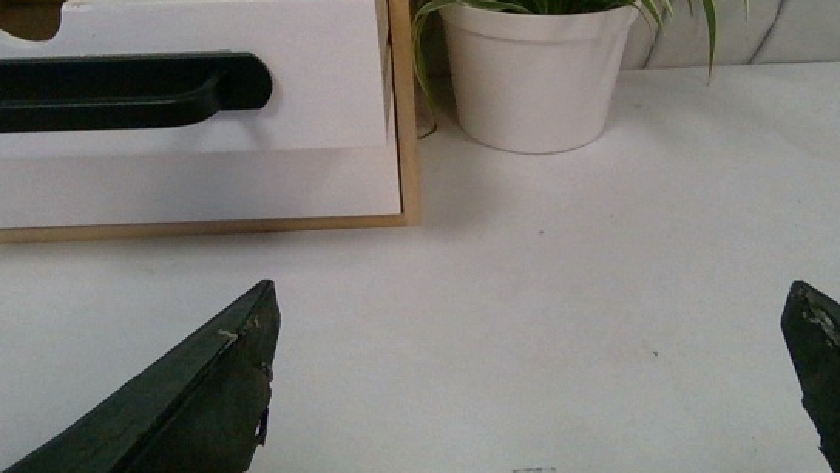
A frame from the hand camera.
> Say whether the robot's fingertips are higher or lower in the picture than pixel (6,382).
higher
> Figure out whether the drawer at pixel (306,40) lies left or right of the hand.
left
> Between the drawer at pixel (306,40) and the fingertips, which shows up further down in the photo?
the fingertips
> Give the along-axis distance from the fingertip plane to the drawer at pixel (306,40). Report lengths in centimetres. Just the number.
20.0
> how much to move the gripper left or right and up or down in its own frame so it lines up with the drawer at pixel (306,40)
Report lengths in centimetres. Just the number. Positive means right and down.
(-8.4, 2.7)
